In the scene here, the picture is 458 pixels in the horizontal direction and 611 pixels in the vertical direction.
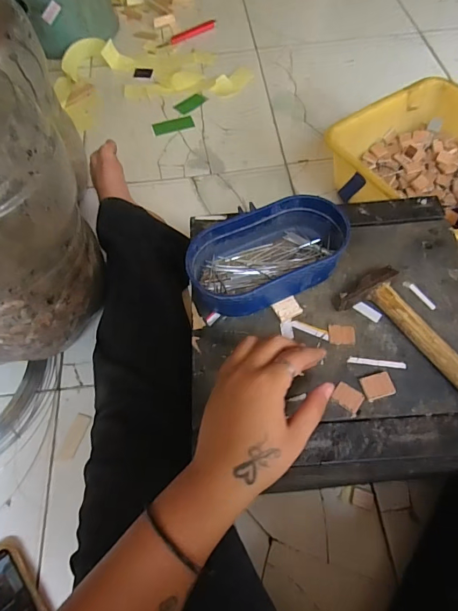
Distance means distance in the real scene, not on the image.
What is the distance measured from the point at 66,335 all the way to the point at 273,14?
1023mm

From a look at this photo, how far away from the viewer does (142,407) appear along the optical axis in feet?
1.47

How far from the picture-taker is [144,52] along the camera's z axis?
98.2 cm

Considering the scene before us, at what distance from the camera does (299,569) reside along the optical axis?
1.492 ft

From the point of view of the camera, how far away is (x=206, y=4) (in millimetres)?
1076

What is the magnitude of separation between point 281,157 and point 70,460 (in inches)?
25.19

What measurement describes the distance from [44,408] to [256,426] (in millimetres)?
403

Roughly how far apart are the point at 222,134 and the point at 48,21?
1.635 ft

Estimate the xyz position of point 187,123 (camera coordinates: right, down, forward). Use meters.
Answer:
(-0.087, -0.387, 0.855)

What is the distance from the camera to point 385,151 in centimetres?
69.7

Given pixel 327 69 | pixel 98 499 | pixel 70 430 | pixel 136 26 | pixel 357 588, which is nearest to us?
pixel 98 499

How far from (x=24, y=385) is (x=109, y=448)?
22.8 cm

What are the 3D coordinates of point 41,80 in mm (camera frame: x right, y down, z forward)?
(-265, -316, 566)

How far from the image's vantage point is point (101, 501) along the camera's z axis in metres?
0.40

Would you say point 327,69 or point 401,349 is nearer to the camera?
point 401,349

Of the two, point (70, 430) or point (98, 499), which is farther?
point (70, 430)

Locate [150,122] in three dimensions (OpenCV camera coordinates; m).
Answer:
(-0.167, -0.389, 0.856)

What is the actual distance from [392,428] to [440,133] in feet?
1.95

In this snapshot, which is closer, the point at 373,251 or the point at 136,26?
the point at 373,251

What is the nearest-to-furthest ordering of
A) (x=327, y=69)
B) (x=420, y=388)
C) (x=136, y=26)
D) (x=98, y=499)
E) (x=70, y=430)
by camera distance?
(x=420, y=388), (x=98, y=499), (x=70, y=430), (x=327, y=69), (x=136, y=26)

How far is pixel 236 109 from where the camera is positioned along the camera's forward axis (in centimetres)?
87.0

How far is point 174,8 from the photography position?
107.4cm

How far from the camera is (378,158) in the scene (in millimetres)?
698
